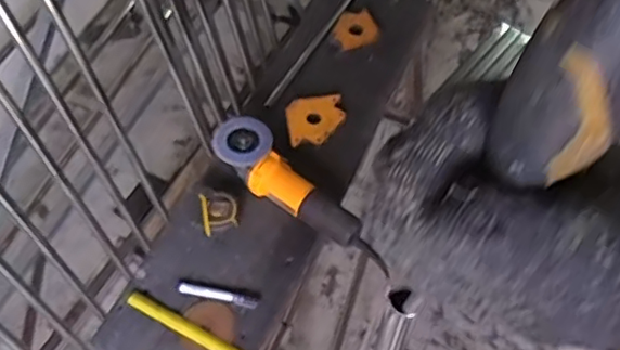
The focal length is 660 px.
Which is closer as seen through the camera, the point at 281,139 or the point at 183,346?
the point at 183,346

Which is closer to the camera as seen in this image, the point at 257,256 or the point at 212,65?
the point at 257,256

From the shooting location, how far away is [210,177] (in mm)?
1142

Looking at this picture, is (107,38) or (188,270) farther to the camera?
(107,38)

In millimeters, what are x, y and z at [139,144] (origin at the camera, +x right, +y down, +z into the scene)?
(-440, -78, 1721)

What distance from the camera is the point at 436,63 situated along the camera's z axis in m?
1.817

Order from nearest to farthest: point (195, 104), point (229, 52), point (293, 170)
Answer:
point (293, 170) → point (195, 104) → point (229, 52)

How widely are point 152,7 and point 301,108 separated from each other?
1.053ft

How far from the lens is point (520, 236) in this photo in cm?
18.0

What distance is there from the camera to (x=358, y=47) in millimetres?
1303

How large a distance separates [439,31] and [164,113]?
32.01 inches

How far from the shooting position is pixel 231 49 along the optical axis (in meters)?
1.547

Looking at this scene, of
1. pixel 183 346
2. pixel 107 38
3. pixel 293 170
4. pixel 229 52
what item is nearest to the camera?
pixel 183 346

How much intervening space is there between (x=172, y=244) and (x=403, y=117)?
2.263 feet

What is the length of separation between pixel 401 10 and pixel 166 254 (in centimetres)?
72.0

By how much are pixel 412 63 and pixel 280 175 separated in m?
0.516

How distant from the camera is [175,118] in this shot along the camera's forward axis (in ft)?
5.696

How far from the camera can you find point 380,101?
4.265ft

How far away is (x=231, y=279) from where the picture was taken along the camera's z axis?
1.052m

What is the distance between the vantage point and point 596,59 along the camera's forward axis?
134 millimetres

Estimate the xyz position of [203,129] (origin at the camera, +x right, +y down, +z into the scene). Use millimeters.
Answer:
(-232, -99, 1447)

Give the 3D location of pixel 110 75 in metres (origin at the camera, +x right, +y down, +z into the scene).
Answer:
(-0.552, -0.276, 1.842)

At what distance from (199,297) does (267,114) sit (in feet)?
1.178
